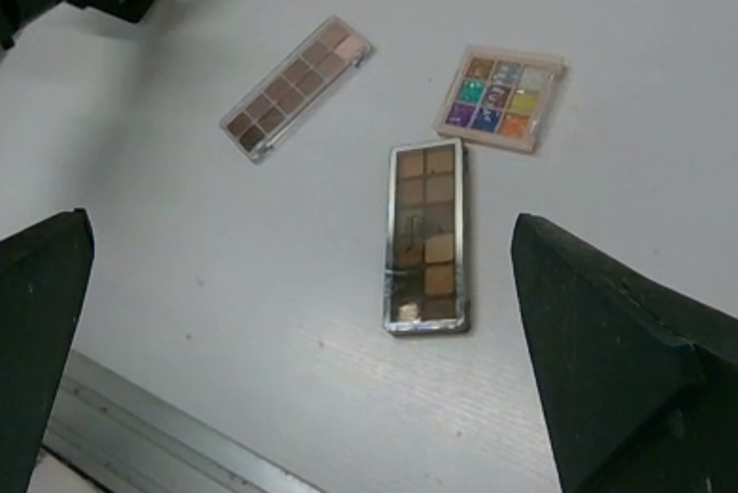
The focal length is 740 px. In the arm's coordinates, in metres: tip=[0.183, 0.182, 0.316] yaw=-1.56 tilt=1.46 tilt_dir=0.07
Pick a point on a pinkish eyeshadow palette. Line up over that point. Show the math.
Pinkish eyeshadow palette: at (504, 91)
Going straight down, the gripper lands at: (579, 468)
Error right in the image ≈ -0.008 m
Error up in the image ≈ 0.237 m
Image right, in the arm's axes = (cos(yaw), sin(yaw)) = (cos(-1.56), sin(-1.56)) = (0.011, -1.000)
Image up, in the arm's axes = (-sin(yaw), cos(yaw)) = (1.000, 0.011)
Move = error right * image right + error up * image up = -0.008 * (0.011, -1.000) + 0.237 * (1.000, 0.011) = (0.237, 0.011) m
Goal = tip + move = (0.183, 0.182) + (0.237, 0.011) = (0.420, 0.193) m
Length of the move = sqrt(0.237^2 + 0.011^2) = 0.237 m
Lined up before moving (within 0.02 m)? 0.237 >= 0.02, so no
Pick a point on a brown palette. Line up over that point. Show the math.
Brown palette: at (425, 246)
Going straight down, the gripper lands at: (579, 468)
Error right in the image ≈ -0.072 m
Error up in the image ≈ 0.134 m
Image right, in the arm's axes = (cos(yaw), sin(yaw)) = (cos(-1.56), sin(-1.56)) = (0.011, -1.000)
Image up, in the arm's axes = (-sin(yaw), cos(yaw)) = (1.000, 0.011)
Move = error right * image right + error up * image up = -0.072 * (0.011, -1.000) + 0.134 * (1.000, 0.011) = (0.133, 0.073) m
Goal = tip + move = (0.183, 0.182) + (0.133, 0.073) = (0.316, 0.255) m
Length of the move = sqrt(0.133^2 + 0.073^2) = 0.152 m
Lined up before moving (within 0.02 m)? 0.152 >= 0.02, so no
